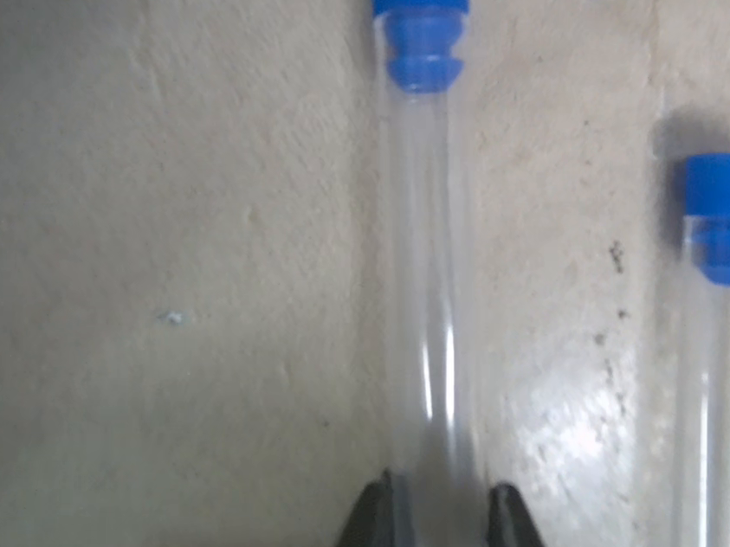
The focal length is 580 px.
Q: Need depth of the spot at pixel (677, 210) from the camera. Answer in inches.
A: 3.9 inches
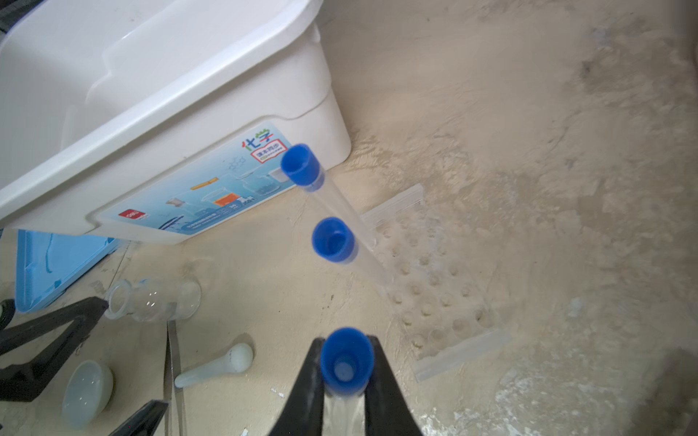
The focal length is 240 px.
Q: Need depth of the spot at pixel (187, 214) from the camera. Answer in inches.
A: 10.5 inches
